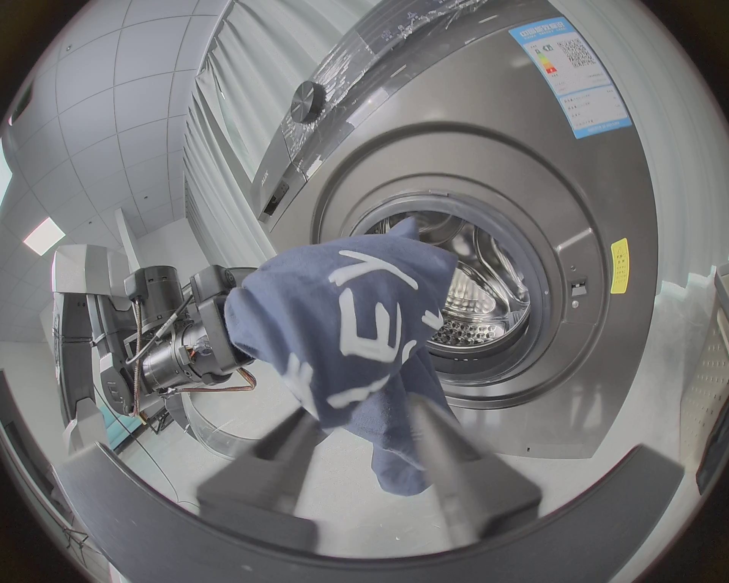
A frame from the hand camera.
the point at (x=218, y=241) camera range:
2252 mm
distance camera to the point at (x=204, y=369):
129 mm
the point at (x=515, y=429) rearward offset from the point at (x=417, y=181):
80 mm
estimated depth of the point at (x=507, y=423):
285 mm
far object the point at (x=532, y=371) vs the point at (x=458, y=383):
the point at (x=458, y=383)
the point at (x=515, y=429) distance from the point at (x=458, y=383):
168 mm
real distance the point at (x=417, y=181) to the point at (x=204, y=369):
276 mm
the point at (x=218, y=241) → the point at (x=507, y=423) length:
3144 mm
